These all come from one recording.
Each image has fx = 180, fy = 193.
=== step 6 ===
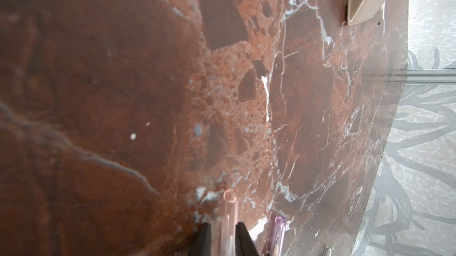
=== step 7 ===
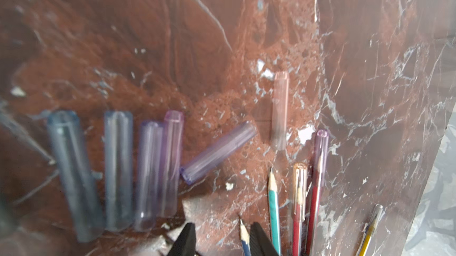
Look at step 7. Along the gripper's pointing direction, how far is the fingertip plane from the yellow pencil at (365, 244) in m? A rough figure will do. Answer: roughly 0.10 m
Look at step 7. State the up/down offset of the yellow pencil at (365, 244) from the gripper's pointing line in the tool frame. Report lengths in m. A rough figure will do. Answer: 0.18 m down
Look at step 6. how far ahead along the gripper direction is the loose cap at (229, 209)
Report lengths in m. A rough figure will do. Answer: roughly 0.01 m
